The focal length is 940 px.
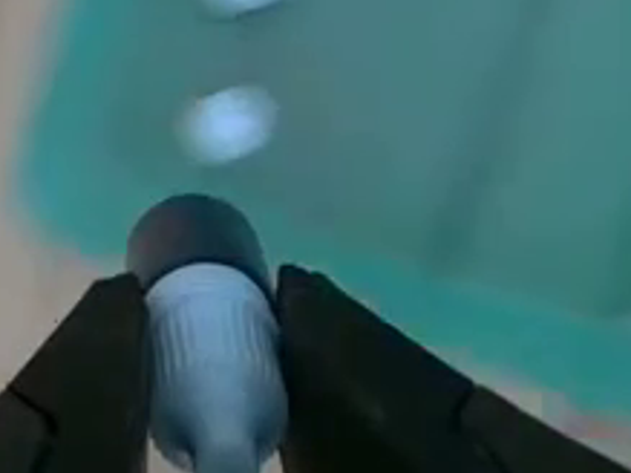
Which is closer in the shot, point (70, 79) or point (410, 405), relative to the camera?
point (410, 405)

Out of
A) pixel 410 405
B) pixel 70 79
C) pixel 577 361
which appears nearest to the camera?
pixel 410 405

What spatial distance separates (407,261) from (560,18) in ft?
0.269

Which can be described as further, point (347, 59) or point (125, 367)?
point (347, 59)

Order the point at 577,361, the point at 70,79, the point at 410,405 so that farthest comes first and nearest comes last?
1. the point at 577,361
2. the point at 70,79
3. the point at 410,405

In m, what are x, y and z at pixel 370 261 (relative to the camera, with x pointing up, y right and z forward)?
(-0.007, 0.015, 0.290)

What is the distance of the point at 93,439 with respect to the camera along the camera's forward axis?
0.067 metres

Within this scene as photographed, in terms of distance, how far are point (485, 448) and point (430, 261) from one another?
223mm

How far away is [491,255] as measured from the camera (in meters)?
0.293

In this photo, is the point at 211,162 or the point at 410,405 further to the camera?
the point at 211,162

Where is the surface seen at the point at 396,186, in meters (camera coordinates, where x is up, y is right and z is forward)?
(0.015, 0.022, 0.287)

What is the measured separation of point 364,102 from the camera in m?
0.282

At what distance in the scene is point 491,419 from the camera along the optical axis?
75mm

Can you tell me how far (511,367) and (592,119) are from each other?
7.6cm

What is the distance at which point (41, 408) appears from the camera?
7.0 centimetres

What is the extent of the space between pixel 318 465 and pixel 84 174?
0.207m

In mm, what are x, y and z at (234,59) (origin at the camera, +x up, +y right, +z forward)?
(53, -24, 277)

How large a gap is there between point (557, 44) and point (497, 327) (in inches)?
3.31

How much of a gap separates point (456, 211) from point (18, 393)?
22.7 centimetres

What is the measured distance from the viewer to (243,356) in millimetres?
92

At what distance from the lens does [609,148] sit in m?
0.291

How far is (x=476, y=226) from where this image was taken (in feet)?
0.955

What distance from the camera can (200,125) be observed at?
10.98 inches
